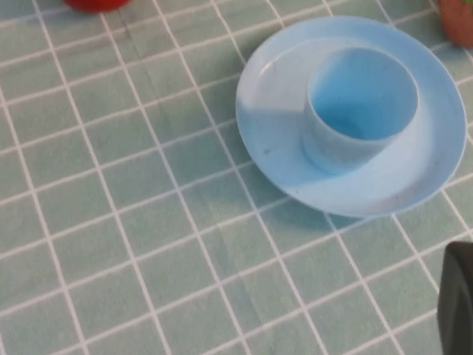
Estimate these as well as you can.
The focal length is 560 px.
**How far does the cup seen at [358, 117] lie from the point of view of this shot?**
Depth: 44.7 cm.

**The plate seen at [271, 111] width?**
I'd estimate 19.1 cm.

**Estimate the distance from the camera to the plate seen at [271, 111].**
45.7 cm.

